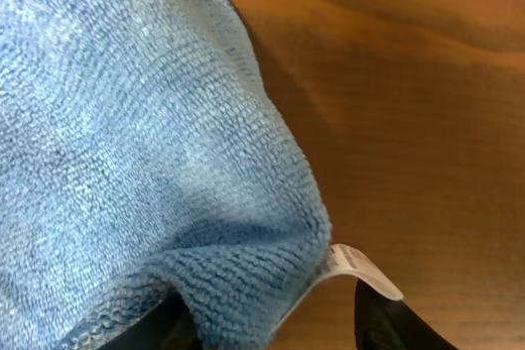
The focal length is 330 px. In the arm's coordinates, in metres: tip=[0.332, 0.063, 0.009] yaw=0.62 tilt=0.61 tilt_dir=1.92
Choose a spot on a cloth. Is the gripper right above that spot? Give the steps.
Cloth: at (115, 151)
Where the gripper would land: (283, 300)
Error right in the image ≈ -0.056 m
Error up in the image ≈ 0.047 m
Image right, in the arm's axes = (cos(yaw), sin(yaw)) = (cos(0.62), sin(0.62)) = (0.814, 0.581)
Image up, in the arm's axes = (-sin(yaw), cos(yaw)) = (-0.581, 0.814)
Move = error right × image right + error up × image up = -0.056 × (0.814, 0.581) + 0.047 × (-0.581, 0.814) = (-0.073, 0.006) m
Target = tip + move = (0.332, 0.063) + (-0.073, 0.006) = (0.259, 0.069) m
Distance to move = √((-0.073)² + 0.006²) = 0.073 m
Lined up (within 0.02 m)? 0.073 ≥ 0.02, so no
